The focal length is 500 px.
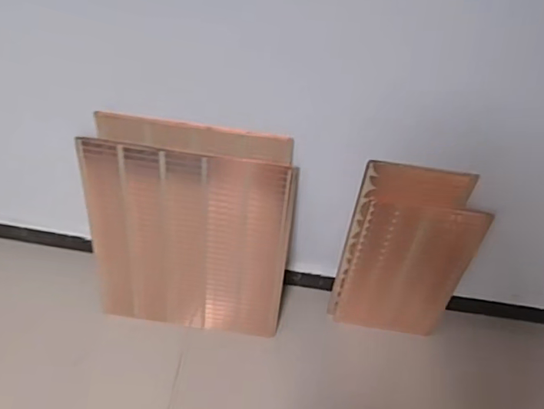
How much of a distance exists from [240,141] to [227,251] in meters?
0.311

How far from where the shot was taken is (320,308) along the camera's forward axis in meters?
1.431

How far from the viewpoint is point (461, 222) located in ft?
3.637

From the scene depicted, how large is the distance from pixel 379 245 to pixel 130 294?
66.5 cm

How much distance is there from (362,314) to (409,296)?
0.154m

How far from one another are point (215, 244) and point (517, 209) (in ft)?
2.524

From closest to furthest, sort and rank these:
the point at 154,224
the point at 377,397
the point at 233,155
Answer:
1. the point at 233,155
2. the point at 154,224
3. the point at 377,397

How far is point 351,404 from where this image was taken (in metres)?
1.315

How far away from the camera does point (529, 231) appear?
1.295 m

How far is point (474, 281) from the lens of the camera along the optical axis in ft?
4.608

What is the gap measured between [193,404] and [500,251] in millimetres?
912

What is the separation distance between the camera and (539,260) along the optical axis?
1.318 meters

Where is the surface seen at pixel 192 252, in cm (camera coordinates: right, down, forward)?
(-19.5, 11.8, 123.5)

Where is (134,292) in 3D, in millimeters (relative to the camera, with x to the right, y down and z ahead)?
(-363, 233, 1337)

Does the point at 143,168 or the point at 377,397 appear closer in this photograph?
the point at 143,168

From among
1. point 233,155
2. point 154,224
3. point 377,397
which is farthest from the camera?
point 377,397

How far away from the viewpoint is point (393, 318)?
137.5 cm

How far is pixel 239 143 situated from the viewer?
3.408ft

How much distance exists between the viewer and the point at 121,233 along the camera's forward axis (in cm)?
120.8

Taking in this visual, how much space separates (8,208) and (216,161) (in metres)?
0.822

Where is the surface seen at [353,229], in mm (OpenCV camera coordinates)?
(193, 59, 1188)

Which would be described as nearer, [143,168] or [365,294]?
[143,168]

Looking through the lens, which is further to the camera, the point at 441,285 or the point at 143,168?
the point at 441,285
